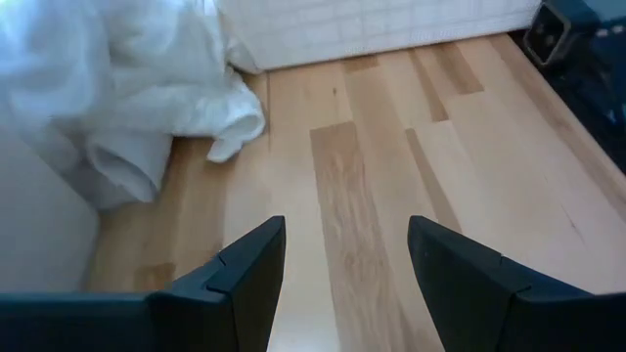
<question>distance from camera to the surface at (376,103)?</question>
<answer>The surface at (376,103) sits about 328 millimetres away.</answer>
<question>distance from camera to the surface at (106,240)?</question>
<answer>The surface at (106,240) sits about 302 millimetres away.</answer>
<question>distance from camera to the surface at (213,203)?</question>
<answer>The surface at (213,203) sits about 300 millimetres away.</answer>
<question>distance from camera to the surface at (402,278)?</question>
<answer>The surface at (402,278) sits about 229 millimetres away.</answer>
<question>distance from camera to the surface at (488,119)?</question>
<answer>The surface at (488,119) sits about 288 millimetres away.</answer>
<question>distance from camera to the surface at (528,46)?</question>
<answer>The surface at (528,46) sits about 310 millimetres away.</answer>
